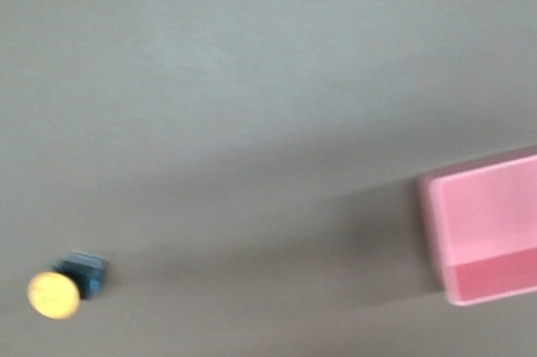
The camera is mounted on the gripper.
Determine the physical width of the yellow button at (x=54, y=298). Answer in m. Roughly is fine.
The yellow button at (x=54, y=298): about 0.04 meters.
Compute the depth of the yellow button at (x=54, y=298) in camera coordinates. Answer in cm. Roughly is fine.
45 centimeters.
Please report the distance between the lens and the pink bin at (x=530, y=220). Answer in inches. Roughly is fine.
Close to 20 inches.
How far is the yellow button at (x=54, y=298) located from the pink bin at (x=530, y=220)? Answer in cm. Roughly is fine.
Estimated: 42 centimeters.
